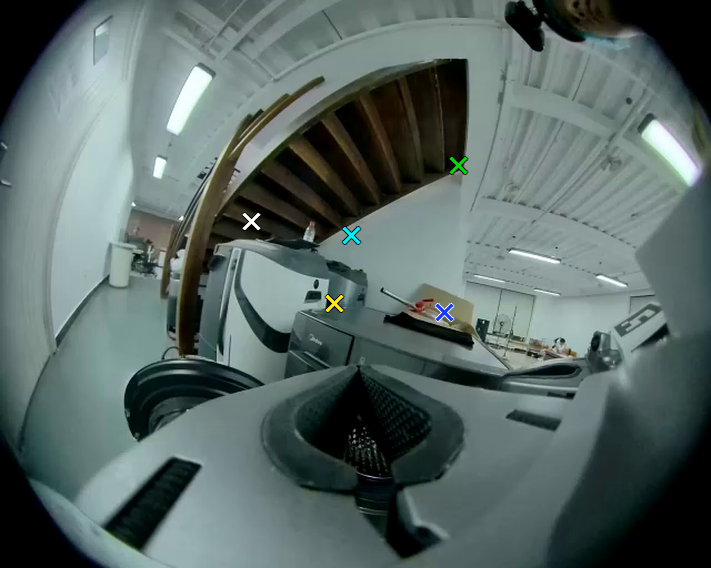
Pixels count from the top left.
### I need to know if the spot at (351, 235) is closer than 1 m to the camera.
No

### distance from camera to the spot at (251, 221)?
1.41 m

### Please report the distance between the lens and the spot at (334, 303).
1.40 m

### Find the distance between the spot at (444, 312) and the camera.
1.50 m

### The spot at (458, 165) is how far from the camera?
1.48 m

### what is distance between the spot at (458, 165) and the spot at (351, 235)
1.50 m

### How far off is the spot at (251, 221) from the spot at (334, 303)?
1.13 m

